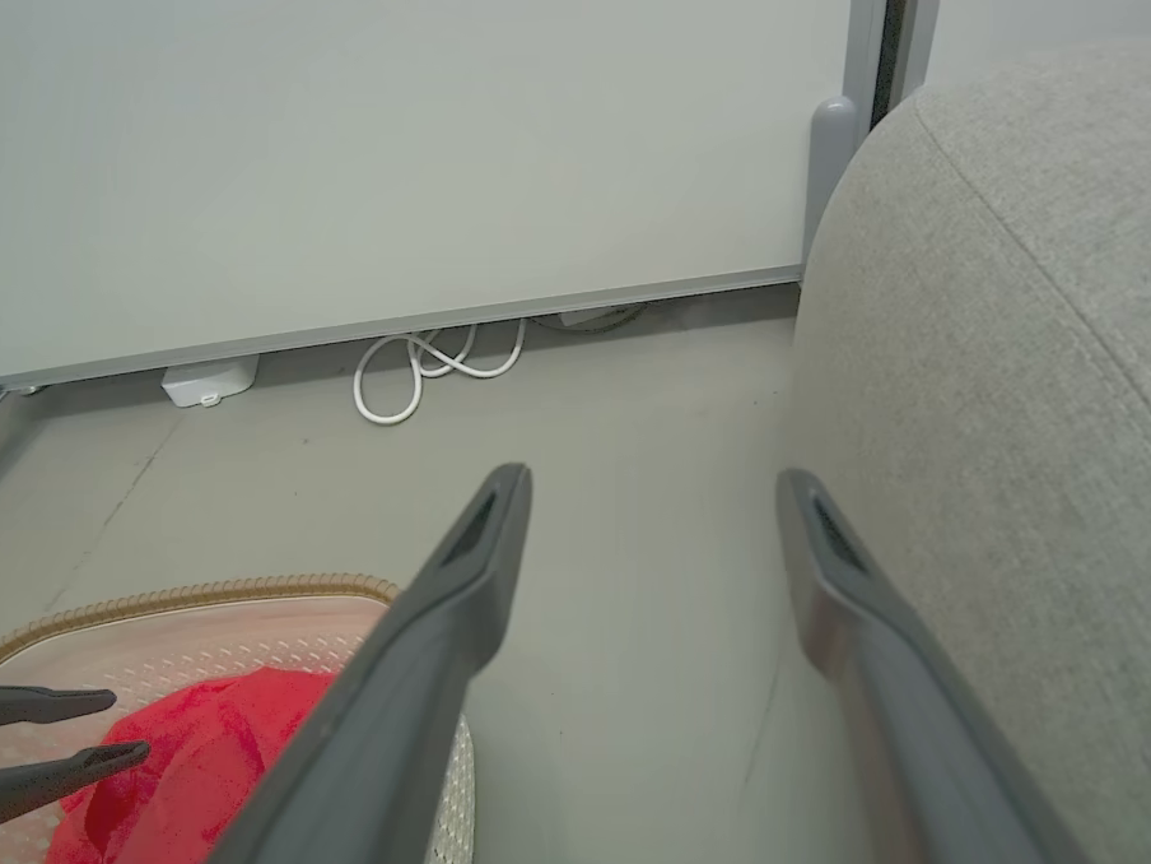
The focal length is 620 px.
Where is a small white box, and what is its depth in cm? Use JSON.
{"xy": [208, 381], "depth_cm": 71.5}
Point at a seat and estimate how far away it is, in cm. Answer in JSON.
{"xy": [1122, 381], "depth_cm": 14.9}
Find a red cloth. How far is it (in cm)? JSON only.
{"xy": [180, 765], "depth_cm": 32.9}
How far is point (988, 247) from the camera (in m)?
0.204
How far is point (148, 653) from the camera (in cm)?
37.3
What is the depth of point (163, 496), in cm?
63.3
